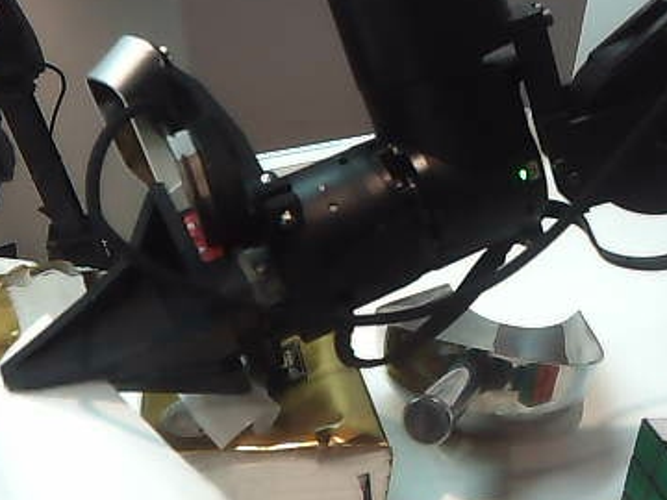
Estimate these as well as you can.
Q1. Which sits in front relative to the camera, the surface at column 37, row 112 or the surface at column 482, row 137?
A1. surface at column 482, row 137

Q2. Measure how far the surface at column 482, row 137 and the surface at column 163, row 393 are from each other. I need it in mm. Leave out the unit.
A2. 160

Q3. Estimate the extra distance from the camera to the surface at column 319, row 123 compared with the surface at column 308, row 380. I need it in mm. Leave out the unit.
A3. 520

Q4. Please tell me the depth of the surface at column 37, row 182 as seen from the camera. I need it in mm. Leave out the unit.
A4. 481

